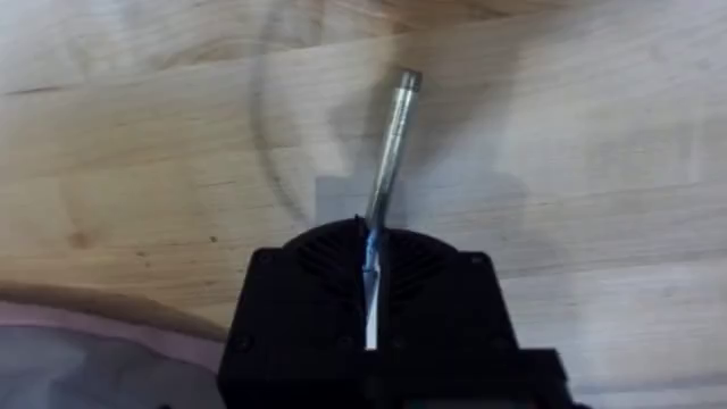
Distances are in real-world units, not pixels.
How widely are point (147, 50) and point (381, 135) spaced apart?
12.1 cm

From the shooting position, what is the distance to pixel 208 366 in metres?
0.25

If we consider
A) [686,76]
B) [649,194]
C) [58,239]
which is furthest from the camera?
[58,239]

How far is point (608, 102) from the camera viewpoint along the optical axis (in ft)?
0.67

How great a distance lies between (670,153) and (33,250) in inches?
13.99

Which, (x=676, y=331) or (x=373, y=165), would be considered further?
(x=676, y=331)

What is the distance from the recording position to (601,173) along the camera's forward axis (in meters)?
0.22

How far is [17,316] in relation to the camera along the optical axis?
24.4 cm

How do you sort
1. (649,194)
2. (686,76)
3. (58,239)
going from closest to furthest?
(686,76), (649,194), (58,239)

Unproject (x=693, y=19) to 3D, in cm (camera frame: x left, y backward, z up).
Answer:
(-14.9, -19.0, 8.2)

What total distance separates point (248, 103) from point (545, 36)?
0.483 feet

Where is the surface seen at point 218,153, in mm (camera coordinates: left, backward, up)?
(79, -220, 24)

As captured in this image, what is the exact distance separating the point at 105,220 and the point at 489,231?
0.22 metres

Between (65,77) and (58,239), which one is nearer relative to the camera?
(65,77)

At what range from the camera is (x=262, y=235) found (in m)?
0.23

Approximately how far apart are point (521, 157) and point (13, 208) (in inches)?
11.08

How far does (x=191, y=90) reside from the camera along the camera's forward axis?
0.683 ft

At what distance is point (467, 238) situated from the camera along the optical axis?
23.1 cm

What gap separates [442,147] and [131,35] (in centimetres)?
16.2

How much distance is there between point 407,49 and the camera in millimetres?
198

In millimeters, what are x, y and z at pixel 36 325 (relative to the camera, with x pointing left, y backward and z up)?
(193, -242, -74)

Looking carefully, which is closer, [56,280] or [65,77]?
[65,77]

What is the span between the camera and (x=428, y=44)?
0.20 meters
